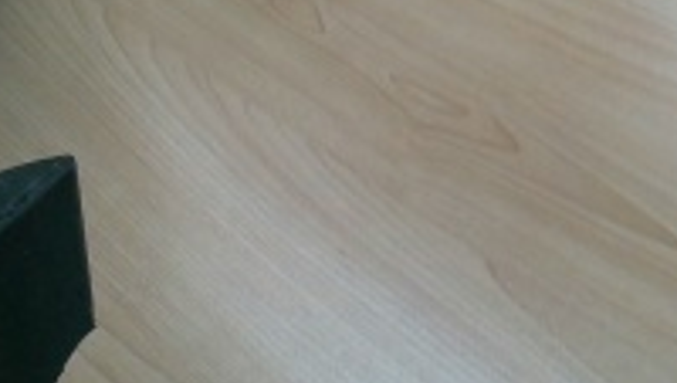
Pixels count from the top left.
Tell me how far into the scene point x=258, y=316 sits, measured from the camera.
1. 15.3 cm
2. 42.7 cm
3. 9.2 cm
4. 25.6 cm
4
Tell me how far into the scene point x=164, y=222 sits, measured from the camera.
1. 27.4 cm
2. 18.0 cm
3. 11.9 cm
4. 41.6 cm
1
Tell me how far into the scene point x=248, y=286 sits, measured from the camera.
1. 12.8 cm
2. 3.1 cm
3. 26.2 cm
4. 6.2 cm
3
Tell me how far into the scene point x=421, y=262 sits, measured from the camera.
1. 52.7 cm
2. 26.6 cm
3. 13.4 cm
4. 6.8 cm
2
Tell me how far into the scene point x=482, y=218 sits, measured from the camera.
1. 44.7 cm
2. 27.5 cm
2
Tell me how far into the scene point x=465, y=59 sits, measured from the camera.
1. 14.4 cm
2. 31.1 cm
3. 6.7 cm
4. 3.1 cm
2
